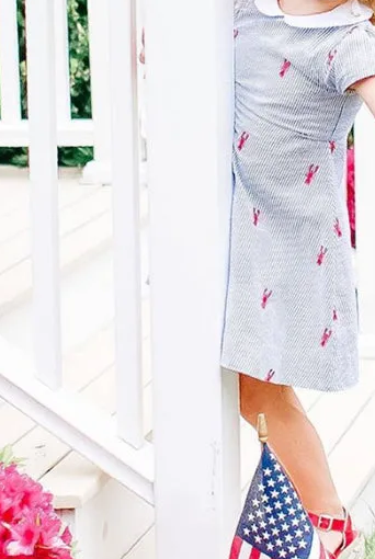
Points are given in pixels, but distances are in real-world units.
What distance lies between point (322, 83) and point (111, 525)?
89 cm

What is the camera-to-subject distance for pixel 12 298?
3760 mm

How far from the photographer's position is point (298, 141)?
2.69 metres

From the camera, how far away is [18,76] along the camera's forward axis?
4.95 meters

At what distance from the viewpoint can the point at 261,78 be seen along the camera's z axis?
2680 mm

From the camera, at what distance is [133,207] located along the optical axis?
107 inches

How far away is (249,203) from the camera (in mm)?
2681

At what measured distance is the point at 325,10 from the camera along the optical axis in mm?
2713

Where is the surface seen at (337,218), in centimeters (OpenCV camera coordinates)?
(25, -10, 279)

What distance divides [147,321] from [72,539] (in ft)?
3.85

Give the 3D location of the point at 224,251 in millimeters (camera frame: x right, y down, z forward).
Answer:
(58, -44, 2645)

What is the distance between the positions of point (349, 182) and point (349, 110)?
2343mm

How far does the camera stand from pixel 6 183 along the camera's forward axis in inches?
209

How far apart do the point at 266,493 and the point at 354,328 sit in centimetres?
48

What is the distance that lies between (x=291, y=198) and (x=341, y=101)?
18 cm

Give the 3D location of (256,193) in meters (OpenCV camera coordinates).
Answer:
(0.11, -0.14, 2.69)

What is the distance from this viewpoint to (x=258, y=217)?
8.82ft
